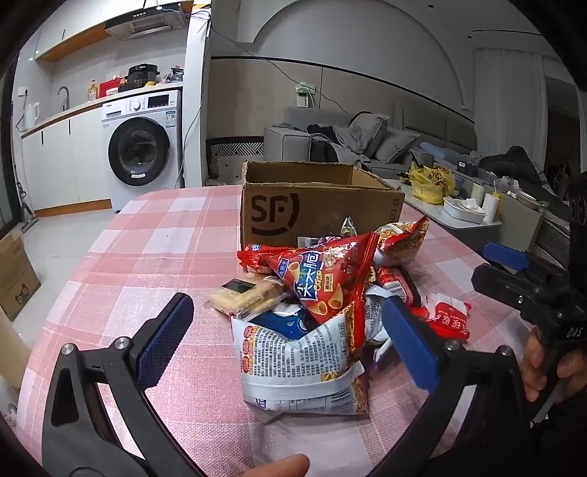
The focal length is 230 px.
distance from camera to the table at (146, 234) (m): 0.39
